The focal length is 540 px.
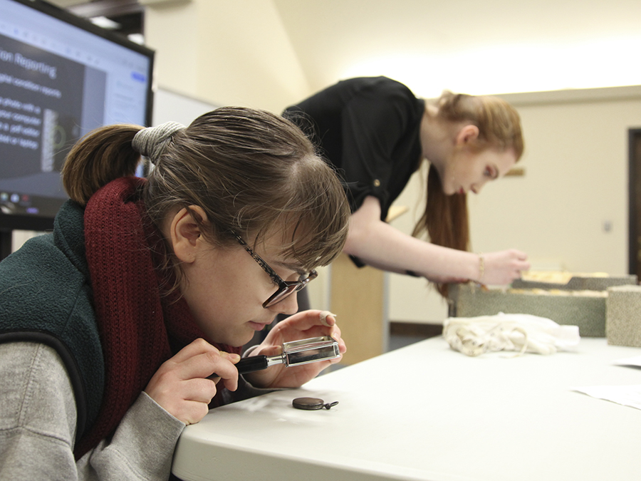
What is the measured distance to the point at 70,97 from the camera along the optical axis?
1.50 m

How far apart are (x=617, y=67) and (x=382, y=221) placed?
4401 mm

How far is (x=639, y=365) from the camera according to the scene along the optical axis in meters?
0.95

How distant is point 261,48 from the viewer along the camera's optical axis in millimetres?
4356

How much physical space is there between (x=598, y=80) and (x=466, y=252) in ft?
14.1

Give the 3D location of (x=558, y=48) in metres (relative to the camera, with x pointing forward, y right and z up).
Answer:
(4.60, 2.01, 1.63)

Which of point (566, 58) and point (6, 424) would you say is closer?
point (6, 424)

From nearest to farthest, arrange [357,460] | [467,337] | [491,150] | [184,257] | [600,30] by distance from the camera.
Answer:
1. [357,460]
2. [184,257]
3. [467,337]
4. [491,150]
5. [600,30]

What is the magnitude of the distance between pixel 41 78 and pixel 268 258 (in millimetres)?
1101

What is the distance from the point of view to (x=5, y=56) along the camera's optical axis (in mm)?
1322

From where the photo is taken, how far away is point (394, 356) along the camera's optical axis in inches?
39.8

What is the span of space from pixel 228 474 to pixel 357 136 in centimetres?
90

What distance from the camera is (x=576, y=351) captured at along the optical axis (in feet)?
3.70

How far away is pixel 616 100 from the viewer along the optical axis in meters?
5.04

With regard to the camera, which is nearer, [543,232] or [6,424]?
[6,424]

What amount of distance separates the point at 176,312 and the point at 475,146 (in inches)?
40.8

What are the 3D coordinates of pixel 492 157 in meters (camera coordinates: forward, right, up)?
(1.47, 0.47, 0.23)

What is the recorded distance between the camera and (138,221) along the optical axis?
0.63m

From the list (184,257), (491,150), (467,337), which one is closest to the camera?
(184,257)

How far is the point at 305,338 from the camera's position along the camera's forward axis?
815 millimetres

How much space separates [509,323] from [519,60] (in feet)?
14.0

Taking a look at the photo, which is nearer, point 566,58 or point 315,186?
point 315,186

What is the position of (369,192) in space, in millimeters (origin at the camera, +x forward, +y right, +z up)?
(1217, 109, 107)
